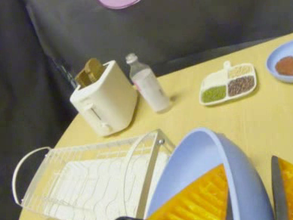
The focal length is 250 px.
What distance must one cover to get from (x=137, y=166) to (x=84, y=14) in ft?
2.542

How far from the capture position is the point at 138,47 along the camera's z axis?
1025 mm

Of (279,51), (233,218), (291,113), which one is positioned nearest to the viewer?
(233,218)

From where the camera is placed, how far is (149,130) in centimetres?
70.5

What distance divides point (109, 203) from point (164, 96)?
1.213 ft

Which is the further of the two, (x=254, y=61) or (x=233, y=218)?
(x=254, y=61)

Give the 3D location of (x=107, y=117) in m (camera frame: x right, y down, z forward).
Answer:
(-0.118, 0.028, 0.738)

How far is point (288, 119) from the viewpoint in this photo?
1.450ft

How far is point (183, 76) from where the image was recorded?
83.0 cm

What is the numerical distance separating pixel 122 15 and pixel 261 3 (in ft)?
1.836

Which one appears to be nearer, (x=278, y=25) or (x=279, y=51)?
(x=279, y=51)

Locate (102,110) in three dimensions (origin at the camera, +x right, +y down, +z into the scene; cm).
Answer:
(-13.2, 0.7, 72.5)

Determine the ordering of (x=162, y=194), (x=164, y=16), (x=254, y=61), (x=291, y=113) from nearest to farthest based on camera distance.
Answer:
(x=162, y=194) < (x=291, y=113) < (x=254, y=61) < (x=164, y=16)

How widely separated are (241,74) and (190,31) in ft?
1.216

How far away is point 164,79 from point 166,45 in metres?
0.195

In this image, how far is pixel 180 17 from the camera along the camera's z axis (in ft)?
2.864

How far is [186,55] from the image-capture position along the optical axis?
98.0 cm

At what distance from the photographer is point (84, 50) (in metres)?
1.112

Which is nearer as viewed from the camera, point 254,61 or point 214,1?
point 254,61

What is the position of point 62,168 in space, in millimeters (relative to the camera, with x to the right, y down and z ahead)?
(-297, 225, 770)

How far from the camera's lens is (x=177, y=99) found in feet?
2.431

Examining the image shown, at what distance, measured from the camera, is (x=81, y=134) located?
0.939m

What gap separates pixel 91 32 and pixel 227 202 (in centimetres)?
107.1
